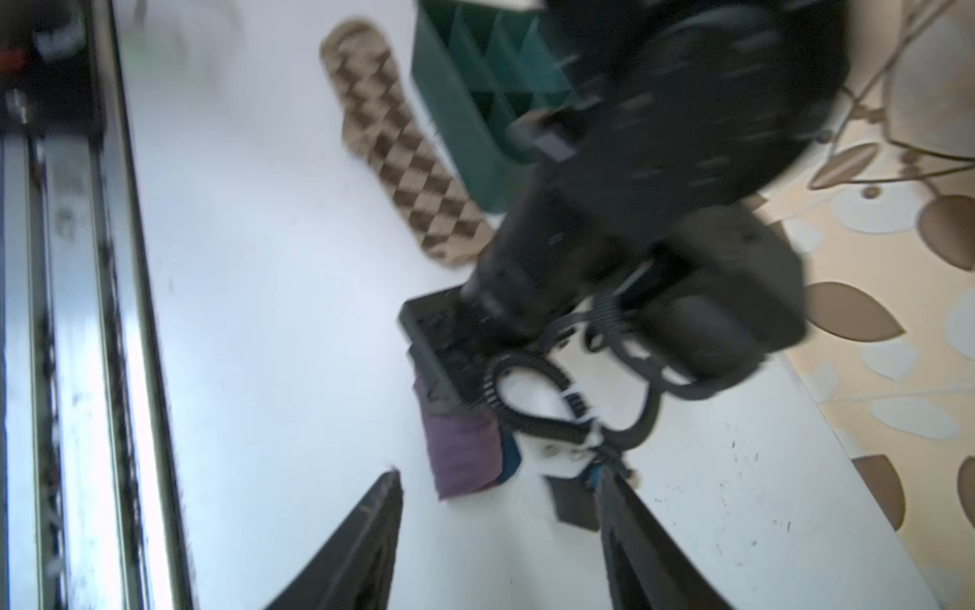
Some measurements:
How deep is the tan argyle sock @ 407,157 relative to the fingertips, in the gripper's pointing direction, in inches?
13.7 inches
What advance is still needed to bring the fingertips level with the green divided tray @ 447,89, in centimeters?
34.9 centimeters
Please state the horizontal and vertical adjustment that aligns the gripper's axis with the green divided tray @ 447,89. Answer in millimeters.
49 millimeters left, 108 millimeters up
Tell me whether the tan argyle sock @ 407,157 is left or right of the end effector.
left
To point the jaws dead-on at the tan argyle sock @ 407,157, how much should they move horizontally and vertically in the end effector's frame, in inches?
3.9 inches left, 1.8 inches up
